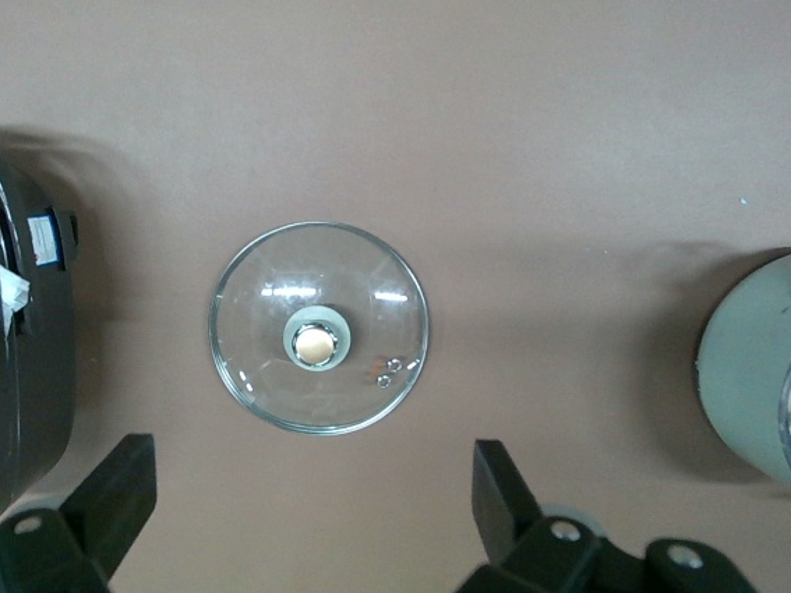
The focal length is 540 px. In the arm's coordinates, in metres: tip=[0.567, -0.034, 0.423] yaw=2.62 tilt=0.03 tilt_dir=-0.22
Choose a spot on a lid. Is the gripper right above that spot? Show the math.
Lid: pixel (371, 293)
Where the gripper would land: (351, 283)
Error right in the picture ~ 0.022 m
Error up in the picture ~ -0.012 m
Picture right, in the arm's axes = (cos(yaw), sin(yaw)) = (cos(2.62), sin(2.62)) = (-0.867, 0.498)
Picture up, in the arm's axes = (-sin(yaw), cos(yaw)) = (-0.498, -0.867)
Move = error right * picture right + error up * picture up = 0.022 * (-0.867, 0.498) + (-0.012) * (-0.498, -0.867) = (-0.013, 0.021) m
Goal = tip + move = (0.567, -0.034) + (-0.013, 0.021) = (0.554, -0.013) m
Distance to move = sqrt((-0.013)**2 + 0.021**2) = 0.025 m
Lined up (within 0.02 m)? 0.025 >= 0.02, so no
